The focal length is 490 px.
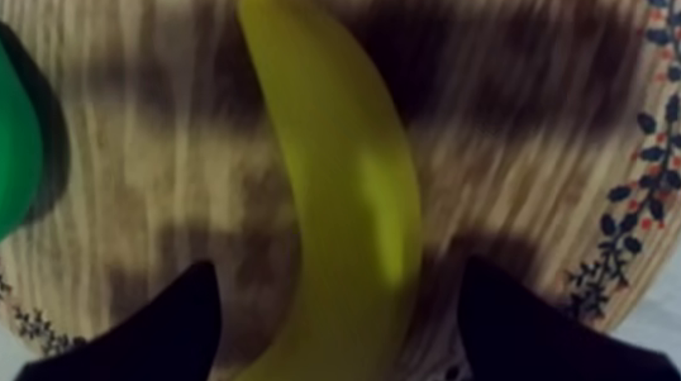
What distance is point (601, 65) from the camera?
0.13 metres

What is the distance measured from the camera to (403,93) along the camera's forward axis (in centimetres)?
14.5

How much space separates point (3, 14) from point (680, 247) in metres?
0.28

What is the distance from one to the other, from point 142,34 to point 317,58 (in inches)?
2.81

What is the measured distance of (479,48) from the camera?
0.14 metres

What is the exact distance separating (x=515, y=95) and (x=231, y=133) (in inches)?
3.61

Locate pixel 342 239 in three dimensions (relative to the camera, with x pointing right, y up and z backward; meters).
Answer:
(0.000, -0.013, -0.125)

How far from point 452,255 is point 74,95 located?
0.476 ft

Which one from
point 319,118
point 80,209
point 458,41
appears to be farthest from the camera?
point 80,209

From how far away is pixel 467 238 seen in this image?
0.522ft

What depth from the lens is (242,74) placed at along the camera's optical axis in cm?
15.0

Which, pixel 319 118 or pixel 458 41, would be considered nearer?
pixel 319 118

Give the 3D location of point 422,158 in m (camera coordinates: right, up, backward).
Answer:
(0.026, 0.010, -0.153)

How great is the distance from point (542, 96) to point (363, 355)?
0.310 feet

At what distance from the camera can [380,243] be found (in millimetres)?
125

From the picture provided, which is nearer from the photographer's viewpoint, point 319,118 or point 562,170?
point 319,118

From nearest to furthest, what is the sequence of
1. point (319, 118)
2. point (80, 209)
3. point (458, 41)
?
1. point (319, 118)
2. point (458, 41)
3. point (80, 209)

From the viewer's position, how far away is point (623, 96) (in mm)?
134

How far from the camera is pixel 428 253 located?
0.16 m

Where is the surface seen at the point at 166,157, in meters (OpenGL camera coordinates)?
(-0.060, 0.011, -0.161)

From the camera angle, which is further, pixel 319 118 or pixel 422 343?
pixel 422 343

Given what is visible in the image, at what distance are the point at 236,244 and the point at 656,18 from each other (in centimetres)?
16.1

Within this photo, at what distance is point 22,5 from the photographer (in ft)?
0.48
